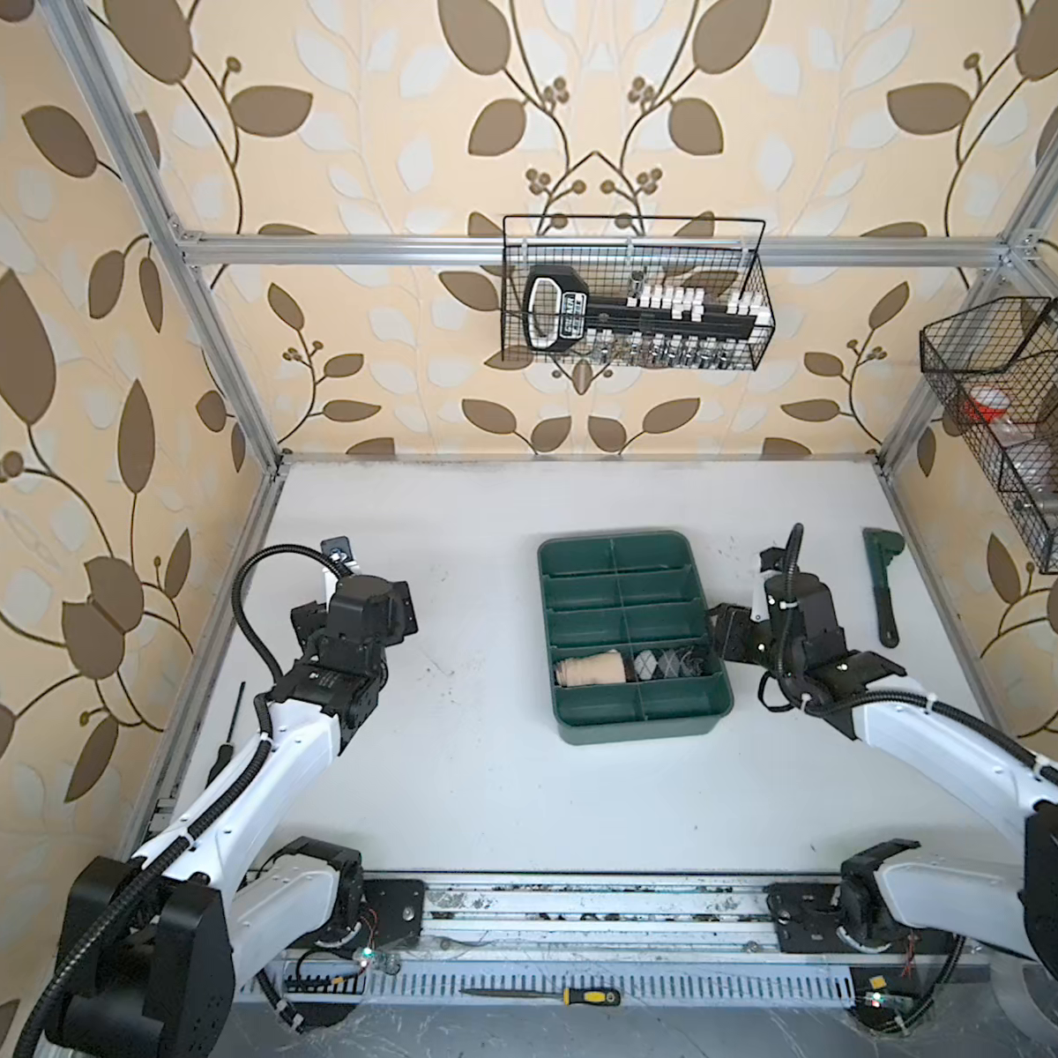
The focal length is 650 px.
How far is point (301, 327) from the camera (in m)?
1.06
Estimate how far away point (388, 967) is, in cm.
71.0
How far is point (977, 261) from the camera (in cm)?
93.8
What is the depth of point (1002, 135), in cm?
82.8
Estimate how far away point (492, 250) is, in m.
0.91
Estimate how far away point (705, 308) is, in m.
0.83
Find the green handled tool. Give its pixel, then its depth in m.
(879, 546), 1.073 m
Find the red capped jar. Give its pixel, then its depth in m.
(987, 404), 0.821 m
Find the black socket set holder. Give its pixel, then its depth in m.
(560, 309), 0.849 m
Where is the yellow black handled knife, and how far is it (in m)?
(591, 995), 0.696 m
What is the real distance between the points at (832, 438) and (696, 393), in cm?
29.5
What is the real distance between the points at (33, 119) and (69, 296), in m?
0.18
